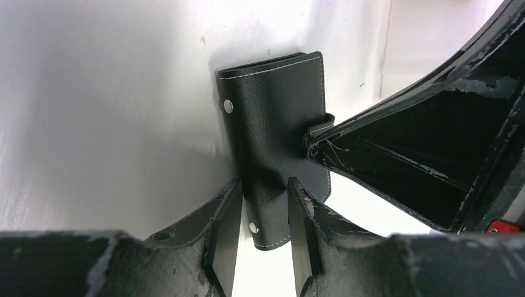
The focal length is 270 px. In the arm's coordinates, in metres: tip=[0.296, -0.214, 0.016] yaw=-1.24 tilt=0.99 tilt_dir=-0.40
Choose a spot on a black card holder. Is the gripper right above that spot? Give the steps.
Black card holder: pixel (272, 89)
Spot straight below the gripper: (263, 182)
Gap right in the picture ≈ 0.005 m
Gap up in the picture ≈ 0.051 m
Picture right, in the arm's axes = (cos(yaw), sin(yaw)) = (cos(-1.24), sin(-1.24)) = (0.325, -0.946)
Picture up, in the arm's axes = (-sin(yaw), cos(yaw)) = (0.946, 0.325)
Move = gap right · picture right + gap up · picture up = 0.005 · (0.325, -0.946) + 0.051 · (0.946, 0.325) = (0.050, 0.012) m
Target = tip + move = (0.296, -0.214) + (0.050, 0.012) = (0.346, -0.202) m
Length of the move = √(0.050² + 0.012²) = 0.051 m
Lined up (within 0.02 m)? 0.051 ≥ 0.02, so no
